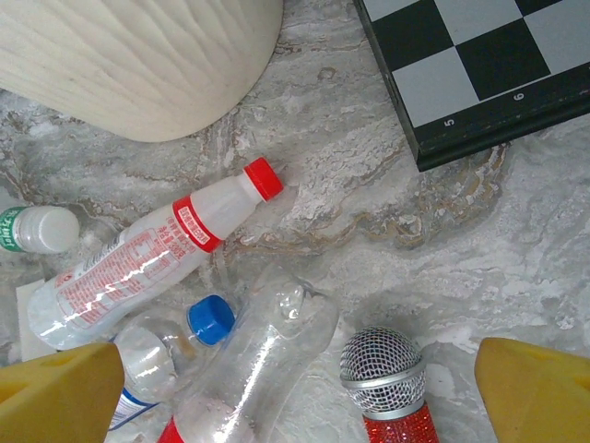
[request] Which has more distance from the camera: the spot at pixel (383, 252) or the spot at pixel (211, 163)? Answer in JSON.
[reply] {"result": "spot at pixel (211, 163)"}
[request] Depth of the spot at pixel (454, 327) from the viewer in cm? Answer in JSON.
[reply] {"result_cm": 23.3}
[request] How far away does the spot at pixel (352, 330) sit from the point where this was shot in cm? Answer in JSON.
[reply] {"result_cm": 25.1}
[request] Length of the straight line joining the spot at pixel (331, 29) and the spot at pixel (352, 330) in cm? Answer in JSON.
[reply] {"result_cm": 23.6}
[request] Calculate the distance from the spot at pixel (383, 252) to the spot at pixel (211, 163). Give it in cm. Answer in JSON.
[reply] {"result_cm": 15.8}
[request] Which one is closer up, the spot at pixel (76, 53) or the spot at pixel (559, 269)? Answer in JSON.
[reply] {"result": "spot at pixel (76, 53)"}
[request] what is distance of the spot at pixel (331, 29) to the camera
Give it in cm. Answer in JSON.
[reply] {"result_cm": 29.0}
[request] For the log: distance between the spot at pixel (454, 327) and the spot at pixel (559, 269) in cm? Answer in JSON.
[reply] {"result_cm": 7.2}
